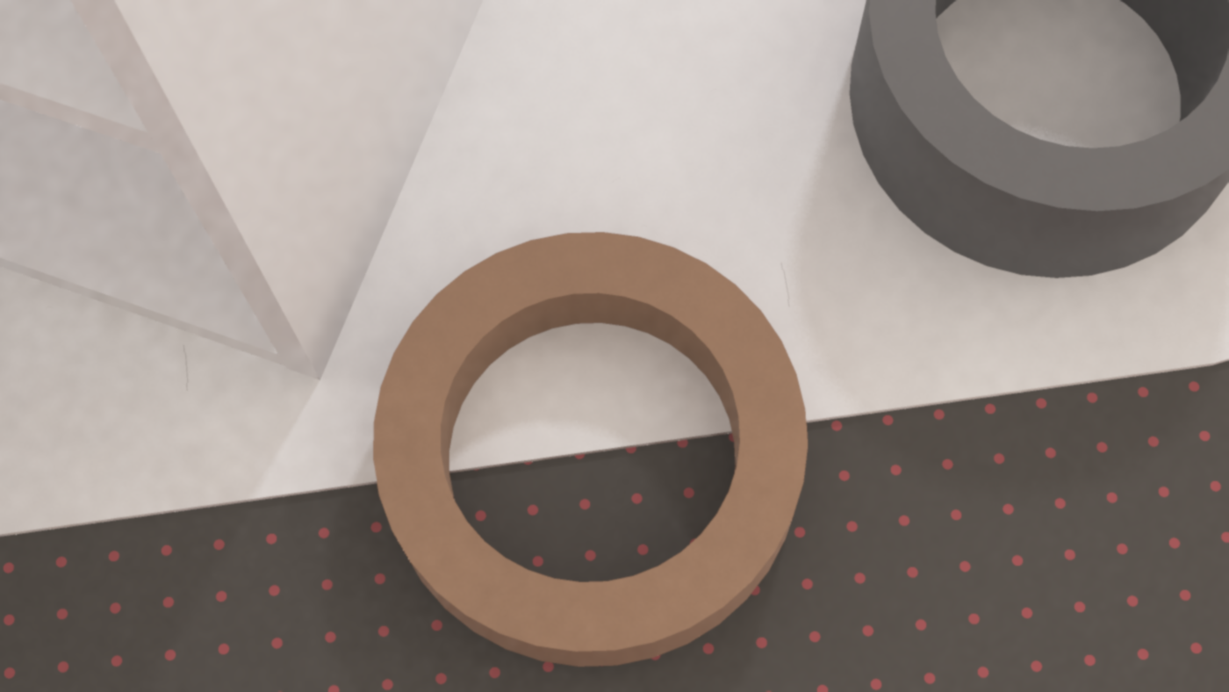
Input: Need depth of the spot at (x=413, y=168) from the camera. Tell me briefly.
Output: The spot at (x=413, y=168) has a depth from the camera of 52.7 centimeters.
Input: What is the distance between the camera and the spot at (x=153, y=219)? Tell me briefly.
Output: Seen from the camera, the spot at (x=153, y=219) lies at a depth of 51.2 centimeters.
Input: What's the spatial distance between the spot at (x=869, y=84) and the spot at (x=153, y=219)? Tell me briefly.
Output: The estimated distance from the spot at (x=153, y=219) to the spot at (x=869, y=84) is 19.6 centimeters.
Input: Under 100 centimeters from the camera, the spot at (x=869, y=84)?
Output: Yes
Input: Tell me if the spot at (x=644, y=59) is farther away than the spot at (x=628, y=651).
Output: Yes
